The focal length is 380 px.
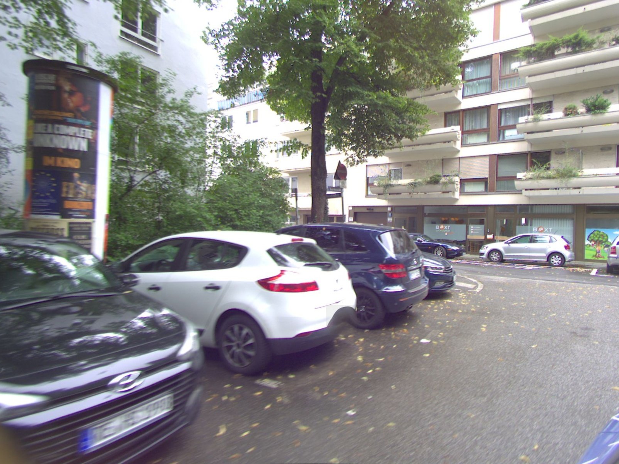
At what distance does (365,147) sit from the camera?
1489 cm

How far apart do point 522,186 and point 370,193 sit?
9798 mm

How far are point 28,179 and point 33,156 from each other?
1.30 feet

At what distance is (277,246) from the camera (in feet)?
13.9

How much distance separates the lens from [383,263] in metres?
5.56

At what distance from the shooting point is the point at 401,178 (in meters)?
25.3

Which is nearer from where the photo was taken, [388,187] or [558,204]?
[558,204]

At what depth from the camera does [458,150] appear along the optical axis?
2255cm

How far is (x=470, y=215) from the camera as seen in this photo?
22.2m

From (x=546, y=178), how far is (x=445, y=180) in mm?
4867

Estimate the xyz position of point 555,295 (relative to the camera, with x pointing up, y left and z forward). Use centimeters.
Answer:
(-135, -540, 834)

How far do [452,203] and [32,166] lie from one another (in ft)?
68.6

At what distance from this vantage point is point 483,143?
2167 centimetres

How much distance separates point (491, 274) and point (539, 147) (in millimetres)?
11329

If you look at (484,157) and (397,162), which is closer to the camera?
(484,157)

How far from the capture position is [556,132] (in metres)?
18.3

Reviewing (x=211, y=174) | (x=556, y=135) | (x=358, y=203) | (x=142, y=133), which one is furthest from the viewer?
(x=358, y=203)

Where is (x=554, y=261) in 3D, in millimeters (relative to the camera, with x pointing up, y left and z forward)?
(-1212, -10670, 16490)

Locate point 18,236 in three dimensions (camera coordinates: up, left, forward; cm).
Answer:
(-4, 234, 314)

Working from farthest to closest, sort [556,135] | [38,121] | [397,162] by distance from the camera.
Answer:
[397,162]
[556,135]
[38,121]

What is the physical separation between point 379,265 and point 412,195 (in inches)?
714

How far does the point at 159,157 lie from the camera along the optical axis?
31.9 feet

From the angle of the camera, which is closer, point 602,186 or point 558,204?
point 602,186
